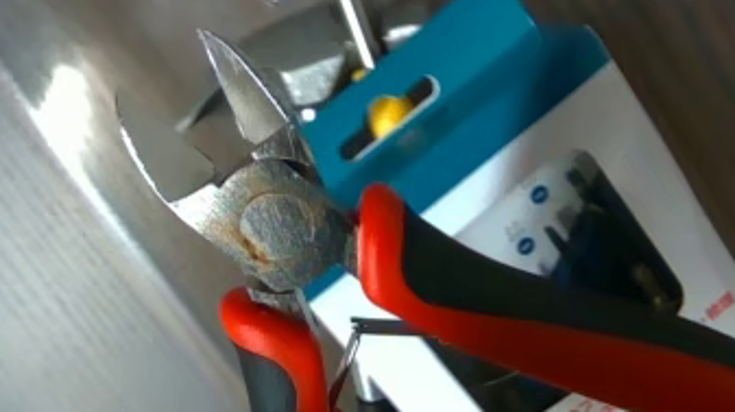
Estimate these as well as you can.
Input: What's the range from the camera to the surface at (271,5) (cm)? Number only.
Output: 18.4
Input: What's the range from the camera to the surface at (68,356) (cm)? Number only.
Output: 21.1
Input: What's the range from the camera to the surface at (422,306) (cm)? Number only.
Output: 7.6
